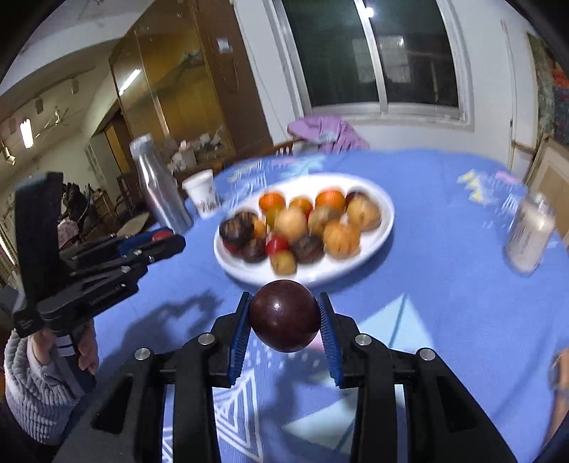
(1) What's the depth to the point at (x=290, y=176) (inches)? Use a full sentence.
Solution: The depth of the point at (x=290, y=176) is 20 inches.
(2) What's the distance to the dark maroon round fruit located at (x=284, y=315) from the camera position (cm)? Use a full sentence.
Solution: Looking through the camera, the dark maroon round fruit located at (x=284, y=315) is about 10 centimeters away.
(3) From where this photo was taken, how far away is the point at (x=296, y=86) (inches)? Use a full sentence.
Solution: The estimated depth of the point at (x=296, y=86) from the camera is 48 inches.
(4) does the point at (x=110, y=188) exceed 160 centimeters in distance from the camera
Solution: yes
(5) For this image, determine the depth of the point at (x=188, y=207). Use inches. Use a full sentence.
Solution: In this image, the depth of the point at (x=188, y=207) is roughly 21 inches.
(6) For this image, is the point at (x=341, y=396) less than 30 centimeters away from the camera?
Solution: yes
